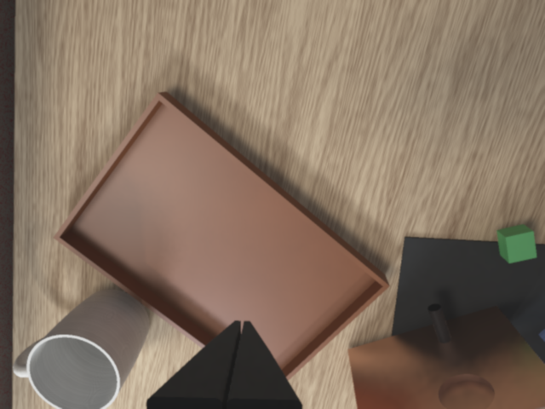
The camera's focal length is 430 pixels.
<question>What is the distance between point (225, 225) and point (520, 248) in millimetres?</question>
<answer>232 millimeters.</answer>
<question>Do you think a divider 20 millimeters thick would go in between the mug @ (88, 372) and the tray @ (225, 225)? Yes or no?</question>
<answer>No.</answer>
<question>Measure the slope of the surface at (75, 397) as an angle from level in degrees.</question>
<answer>90 degrees.</answer>
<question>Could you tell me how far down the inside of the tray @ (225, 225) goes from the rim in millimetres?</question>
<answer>17 millimeters.</answer>
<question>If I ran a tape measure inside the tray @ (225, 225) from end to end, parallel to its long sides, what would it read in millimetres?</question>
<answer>225 millimeters.</answer>
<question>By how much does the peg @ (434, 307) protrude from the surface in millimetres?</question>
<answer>31 millimeters.</answer>
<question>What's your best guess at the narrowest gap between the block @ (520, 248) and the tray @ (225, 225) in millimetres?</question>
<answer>92 millimeters.</answer>
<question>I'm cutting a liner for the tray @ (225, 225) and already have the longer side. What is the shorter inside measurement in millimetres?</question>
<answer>144 millimeters.</answer>
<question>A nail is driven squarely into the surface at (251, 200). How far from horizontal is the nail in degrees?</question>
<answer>90 degrees.</answer>
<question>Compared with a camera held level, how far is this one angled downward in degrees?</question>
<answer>72 degrees.</answer>
